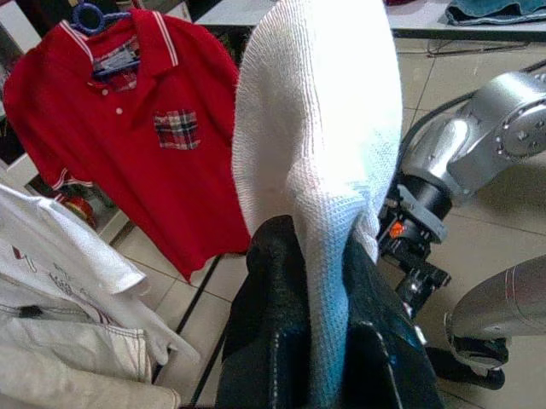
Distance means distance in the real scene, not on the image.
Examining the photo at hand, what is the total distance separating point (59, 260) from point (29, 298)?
9.6cm

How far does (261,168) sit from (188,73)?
591 millimetres

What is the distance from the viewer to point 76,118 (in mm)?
599

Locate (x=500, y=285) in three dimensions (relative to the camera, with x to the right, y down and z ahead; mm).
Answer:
(319, 111, 482)

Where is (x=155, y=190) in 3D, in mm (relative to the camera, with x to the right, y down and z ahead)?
(-262, -37, 749)

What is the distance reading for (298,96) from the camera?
0.262 feet

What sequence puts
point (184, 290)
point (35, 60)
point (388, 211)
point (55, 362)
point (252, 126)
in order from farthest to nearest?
point (184, 290), point (35, 60), point (55, 362), point (388, 211), point (252, 126)

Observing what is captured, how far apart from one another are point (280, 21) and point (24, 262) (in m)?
0.629

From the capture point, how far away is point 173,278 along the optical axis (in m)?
1.168

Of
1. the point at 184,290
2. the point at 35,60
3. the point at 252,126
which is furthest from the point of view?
the point at 184,290

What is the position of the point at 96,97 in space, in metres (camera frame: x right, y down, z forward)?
(-0.314, -0.194, 0.597)

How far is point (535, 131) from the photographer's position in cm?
24.9

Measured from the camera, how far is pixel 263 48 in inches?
3.38

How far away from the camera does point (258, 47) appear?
88 mm

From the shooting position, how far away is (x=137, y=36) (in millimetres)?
558

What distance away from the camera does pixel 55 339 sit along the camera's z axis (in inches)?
18.62

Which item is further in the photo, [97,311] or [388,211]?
[97,311]

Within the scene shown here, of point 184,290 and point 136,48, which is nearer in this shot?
point 136,48

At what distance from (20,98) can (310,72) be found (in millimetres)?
659

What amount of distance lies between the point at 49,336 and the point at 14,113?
0.370 m

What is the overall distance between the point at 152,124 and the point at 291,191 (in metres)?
0.675

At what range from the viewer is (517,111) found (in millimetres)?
242

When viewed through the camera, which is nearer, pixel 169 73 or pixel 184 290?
pixel 169 73
